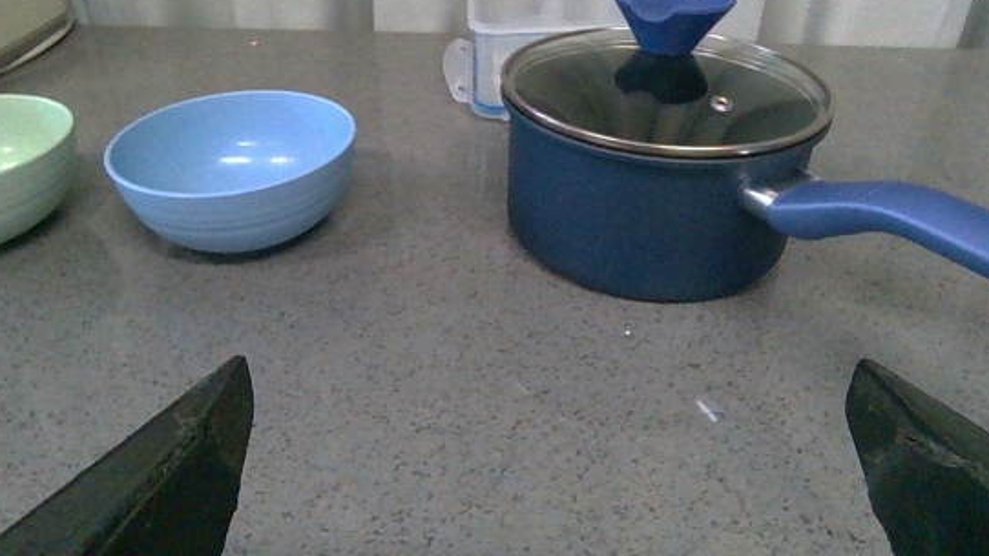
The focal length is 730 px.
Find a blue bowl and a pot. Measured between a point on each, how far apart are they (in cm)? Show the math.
Blue bowl: pixel (238, 170), depth ≈ 45.7 cm
Pot: pixel (663, 186), depth ≈ 32.3 cm
Offset across the image ≈ 23.3 cm
Depth offset = 45.7 - 32.3 = 13.4 cm
Distance = √(offset across the image² + depth offset²) = √(23.3² + 13.4²) = 26.9 cm
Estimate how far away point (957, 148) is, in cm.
52.6
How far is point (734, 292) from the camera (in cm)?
37.1
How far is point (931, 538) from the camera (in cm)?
8.4
